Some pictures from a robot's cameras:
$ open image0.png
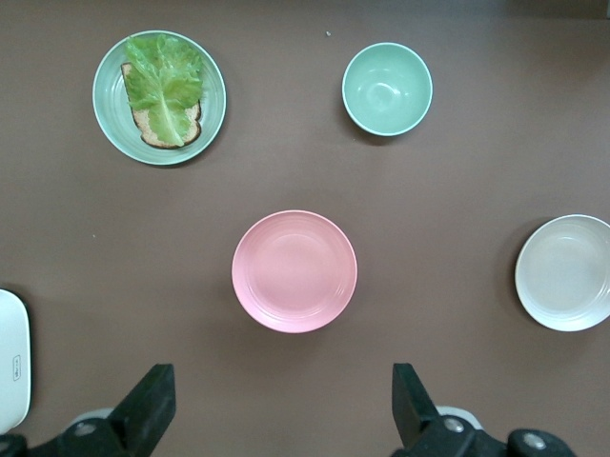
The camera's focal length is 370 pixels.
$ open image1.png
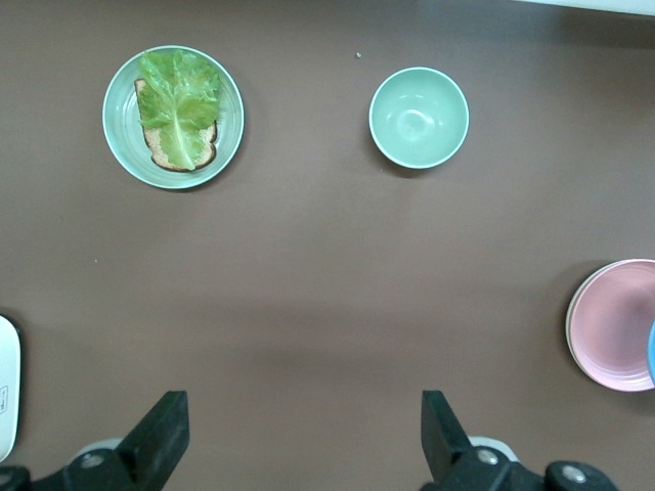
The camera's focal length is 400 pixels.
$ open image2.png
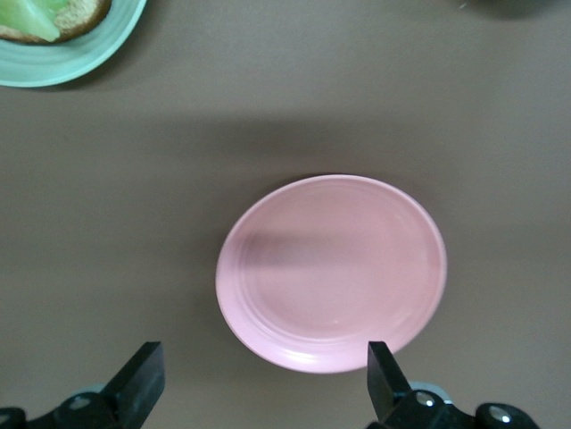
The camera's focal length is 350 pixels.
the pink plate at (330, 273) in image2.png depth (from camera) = 32 centimeters.
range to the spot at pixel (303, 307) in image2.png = 34 centimeters.
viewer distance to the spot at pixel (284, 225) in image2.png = 30 centimeters.
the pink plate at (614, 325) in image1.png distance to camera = 59 centimeters.
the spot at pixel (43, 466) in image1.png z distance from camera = 61 centimeters.
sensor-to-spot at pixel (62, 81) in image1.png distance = 57 centimeters.
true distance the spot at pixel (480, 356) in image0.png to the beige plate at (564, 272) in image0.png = 20 centimeters.
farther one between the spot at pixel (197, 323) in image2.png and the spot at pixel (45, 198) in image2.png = The spot at pixel (197, 323) in image2.png.
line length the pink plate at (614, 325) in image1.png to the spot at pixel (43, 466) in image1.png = 89 centimeters.
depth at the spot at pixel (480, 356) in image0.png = 63 centimeters.
